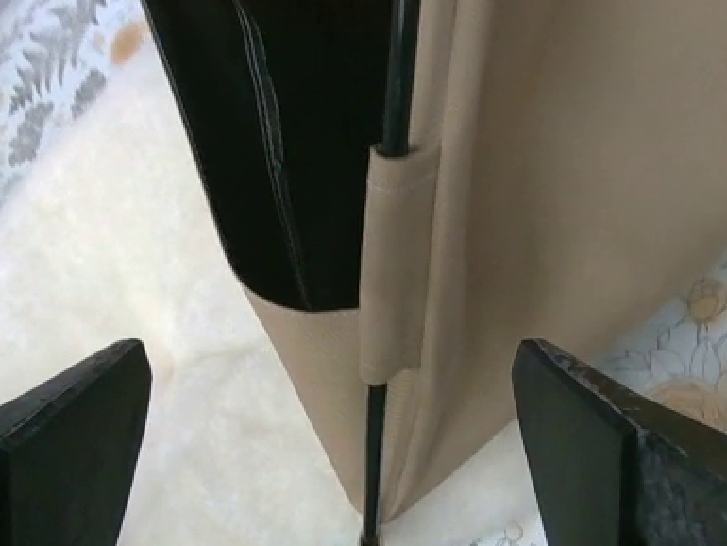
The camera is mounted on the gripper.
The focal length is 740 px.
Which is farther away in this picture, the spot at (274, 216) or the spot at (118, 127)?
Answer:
the spot at (118, 127)
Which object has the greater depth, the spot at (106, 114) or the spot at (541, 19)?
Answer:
the spot at (106, 114)
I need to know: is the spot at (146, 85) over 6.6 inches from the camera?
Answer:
yes
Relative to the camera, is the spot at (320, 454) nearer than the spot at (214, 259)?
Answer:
yes
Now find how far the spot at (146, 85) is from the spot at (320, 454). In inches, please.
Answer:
9.2 inches
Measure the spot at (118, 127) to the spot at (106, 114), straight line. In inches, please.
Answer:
0.6 inches
